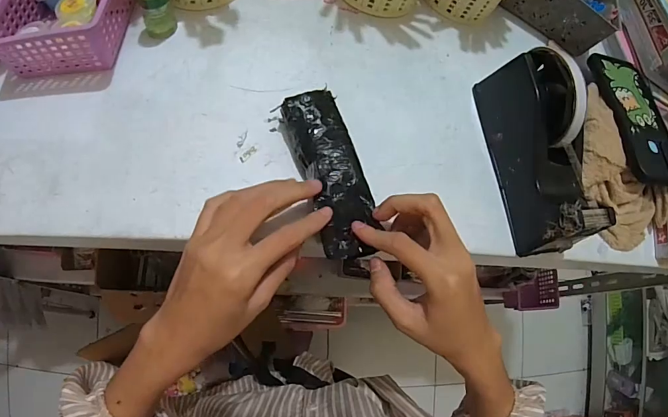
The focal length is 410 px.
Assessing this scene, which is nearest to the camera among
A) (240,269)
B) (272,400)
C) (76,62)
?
(240,269)

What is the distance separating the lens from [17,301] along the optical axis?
645mm

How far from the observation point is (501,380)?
0.972 ft

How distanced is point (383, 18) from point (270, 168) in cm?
19.0

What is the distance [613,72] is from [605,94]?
4.3 cm

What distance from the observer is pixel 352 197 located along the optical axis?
0.28m

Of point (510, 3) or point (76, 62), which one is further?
point (510, 3)

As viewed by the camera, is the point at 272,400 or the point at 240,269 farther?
the point at 272,400

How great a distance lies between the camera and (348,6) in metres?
0.35

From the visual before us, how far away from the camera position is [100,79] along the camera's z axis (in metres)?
0.29

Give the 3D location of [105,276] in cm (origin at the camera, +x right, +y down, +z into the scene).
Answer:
(-32.8, 9.0, 51.8)

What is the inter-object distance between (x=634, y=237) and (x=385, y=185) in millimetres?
276

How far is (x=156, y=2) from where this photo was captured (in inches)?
10.61

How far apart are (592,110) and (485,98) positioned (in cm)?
11.9

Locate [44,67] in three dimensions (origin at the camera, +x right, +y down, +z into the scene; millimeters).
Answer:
(-237, -130, 267)

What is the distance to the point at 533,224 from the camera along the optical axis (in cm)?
29.4

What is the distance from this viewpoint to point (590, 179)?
32.9 centimetres

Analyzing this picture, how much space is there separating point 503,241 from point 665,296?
1396 millimetres

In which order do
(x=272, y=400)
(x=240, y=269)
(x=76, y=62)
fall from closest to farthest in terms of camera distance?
(x=240, y=269), (x=76, y=62), (x=272, y=400)

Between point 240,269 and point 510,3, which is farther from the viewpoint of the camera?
point 510,3

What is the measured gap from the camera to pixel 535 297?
0.81m

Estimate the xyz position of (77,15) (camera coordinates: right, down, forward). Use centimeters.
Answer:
(-20.8, -17.2, 26.6)

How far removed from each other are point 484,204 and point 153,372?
0.28 meters
